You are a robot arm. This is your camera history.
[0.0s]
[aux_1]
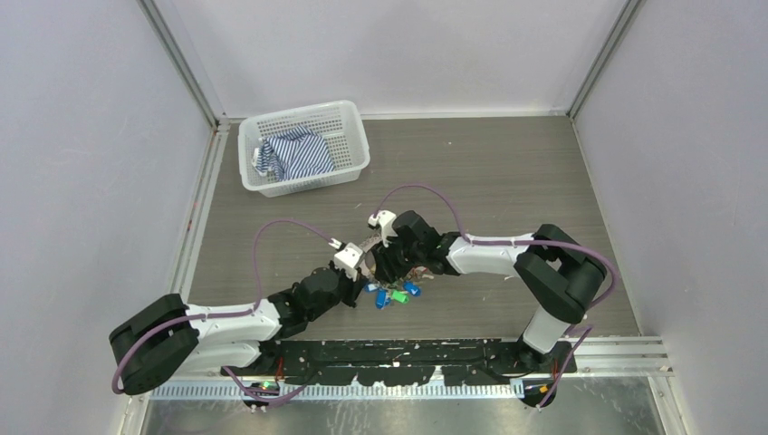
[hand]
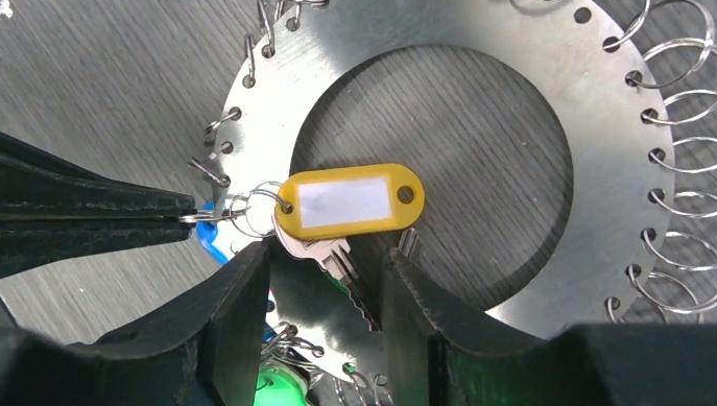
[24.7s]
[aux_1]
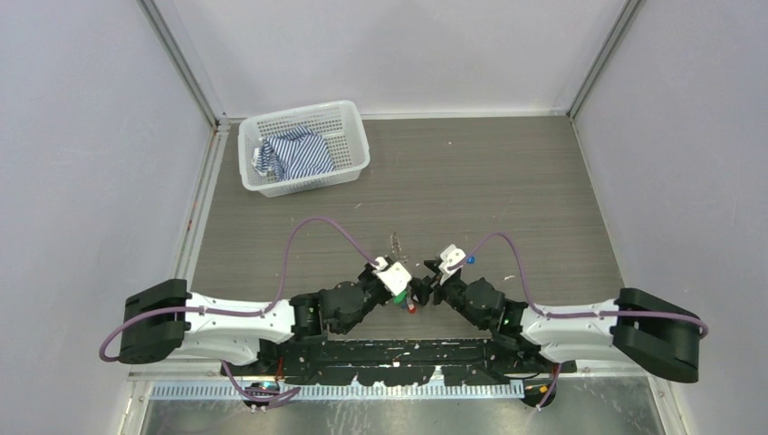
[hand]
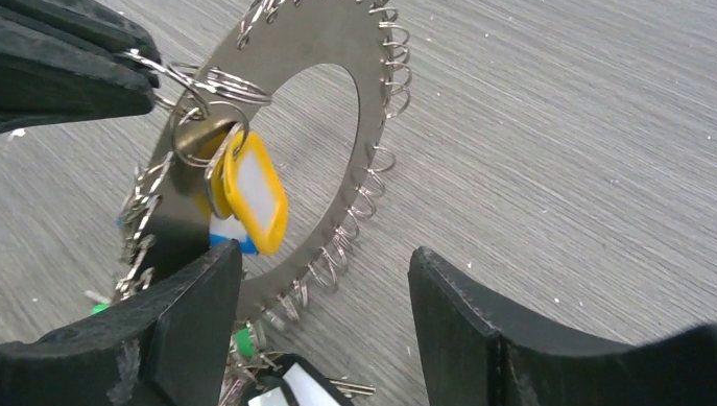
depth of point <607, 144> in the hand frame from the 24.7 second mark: 28.0 centimeters
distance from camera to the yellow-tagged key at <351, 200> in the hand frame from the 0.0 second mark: 14.3 centimeters
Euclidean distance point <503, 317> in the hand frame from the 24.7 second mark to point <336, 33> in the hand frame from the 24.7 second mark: 10.2 centimeters
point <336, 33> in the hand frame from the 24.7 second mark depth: 14.5 centimeters
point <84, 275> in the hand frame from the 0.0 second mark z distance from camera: 19.5 centimeters
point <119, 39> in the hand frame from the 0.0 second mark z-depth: 17.4 centimeters
